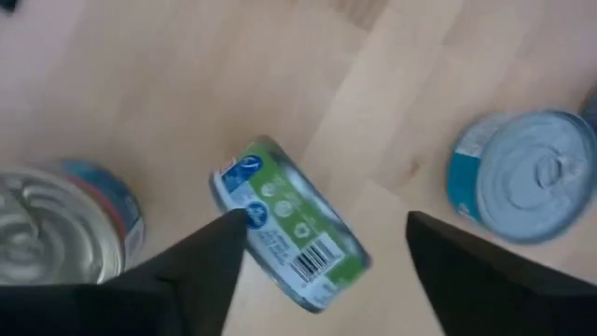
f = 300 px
Prompt: to reach the green-sided tin near x=284, y=219 do the jaws go right? Reply YES or NO.
Response: NO

